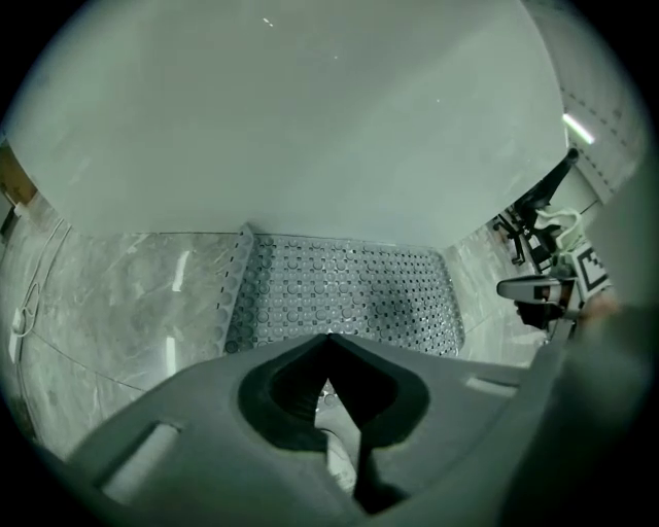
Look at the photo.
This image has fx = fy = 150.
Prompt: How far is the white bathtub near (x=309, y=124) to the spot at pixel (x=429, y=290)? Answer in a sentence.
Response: The segment joining the white bathtub near (x=309, y=124) and the spot at pixel (x=429, y=290) has a length of 486 mm.

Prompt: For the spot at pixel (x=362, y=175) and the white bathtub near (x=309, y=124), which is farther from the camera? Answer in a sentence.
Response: Ranking the spot at pixel (x=362, y=175) and the white bathtub near (x=309, y=124) by depth, the farther comes out as the spot at pixel (x=362, y=175).

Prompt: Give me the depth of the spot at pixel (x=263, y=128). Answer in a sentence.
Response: The spot at pixel (x=263, y=128) sits 146 mm from the camera.

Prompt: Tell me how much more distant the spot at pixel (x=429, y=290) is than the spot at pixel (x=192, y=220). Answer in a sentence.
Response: From the viewpoint, the spot at pixel (x=429, y=290) is farther than the spot at pixel (x=192, y=220) by approximately 152 mm.

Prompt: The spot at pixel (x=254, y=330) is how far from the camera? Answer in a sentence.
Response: The picture puts the spot at pixel (x=254, y=330) at a depth of 247 mm.

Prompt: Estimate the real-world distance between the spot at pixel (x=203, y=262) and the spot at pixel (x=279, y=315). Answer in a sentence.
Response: Measured point to point, the spot at pixel (x=203, y=262) and the spot at pixel (x=279, y=315) are 195 mm apart.

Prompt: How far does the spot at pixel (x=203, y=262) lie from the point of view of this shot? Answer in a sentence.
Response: Relative to the camera, the spot at pixel (x=203, y=262) sits at a depth of 272 mm.

